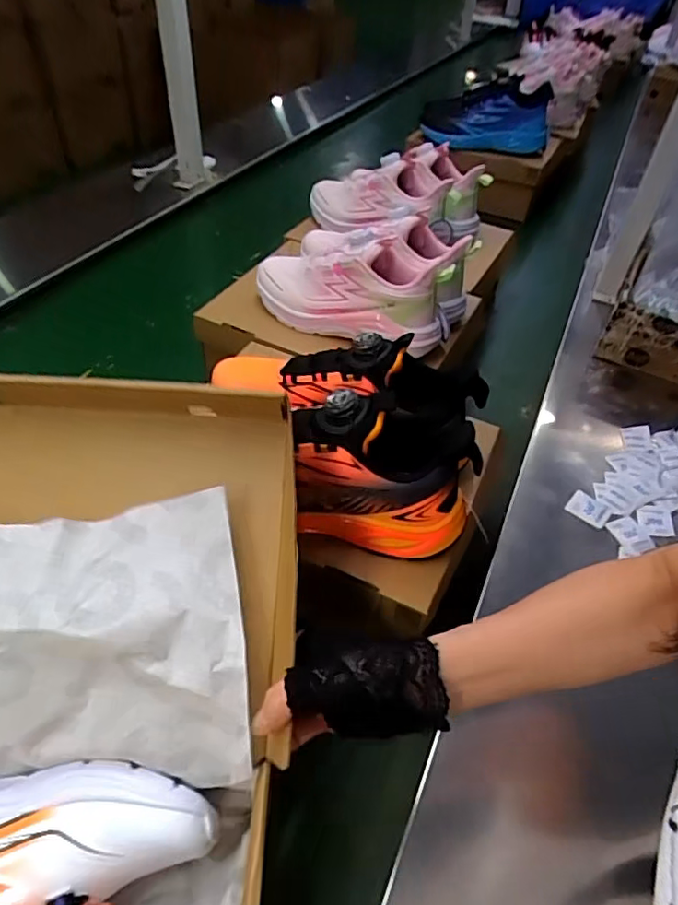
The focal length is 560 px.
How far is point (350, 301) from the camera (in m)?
0.636
